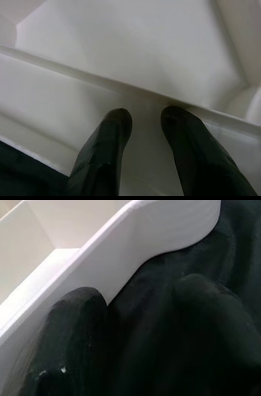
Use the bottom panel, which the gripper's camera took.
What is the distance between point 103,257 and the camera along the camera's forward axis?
102mm

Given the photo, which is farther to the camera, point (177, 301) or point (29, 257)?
point (29, 257)

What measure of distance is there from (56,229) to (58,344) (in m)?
0.091

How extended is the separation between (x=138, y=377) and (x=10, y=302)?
7.4cm

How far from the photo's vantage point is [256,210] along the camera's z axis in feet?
0.485

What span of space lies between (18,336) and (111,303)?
51mm

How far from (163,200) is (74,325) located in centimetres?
6.2

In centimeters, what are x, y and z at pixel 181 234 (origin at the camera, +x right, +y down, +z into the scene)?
(2.3, -2.9, 12.5)

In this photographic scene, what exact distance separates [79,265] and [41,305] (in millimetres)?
19

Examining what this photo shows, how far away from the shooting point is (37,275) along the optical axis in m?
0.141

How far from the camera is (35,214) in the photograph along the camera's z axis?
13.7 centimetres

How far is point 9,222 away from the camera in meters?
0.129

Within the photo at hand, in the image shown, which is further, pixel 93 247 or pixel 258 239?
pixel 258 239

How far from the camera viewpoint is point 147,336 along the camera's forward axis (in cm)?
11.1

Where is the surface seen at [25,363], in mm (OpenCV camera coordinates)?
(-23, 14, 61)

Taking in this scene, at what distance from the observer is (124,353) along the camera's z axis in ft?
0.353

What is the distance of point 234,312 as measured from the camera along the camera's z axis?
0.237 ft

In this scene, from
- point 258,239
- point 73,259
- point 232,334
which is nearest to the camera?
point 232,334

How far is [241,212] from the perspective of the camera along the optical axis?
14.8 centimetres

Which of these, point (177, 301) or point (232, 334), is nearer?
point (232, 334)

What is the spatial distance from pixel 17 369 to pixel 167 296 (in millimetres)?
73

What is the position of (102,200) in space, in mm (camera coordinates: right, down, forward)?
(-12, -42, 117)

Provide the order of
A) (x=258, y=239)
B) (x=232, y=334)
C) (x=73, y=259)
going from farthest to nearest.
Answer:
(x=258, y=239) → (x=73, y=259) → (x=232, y=334)
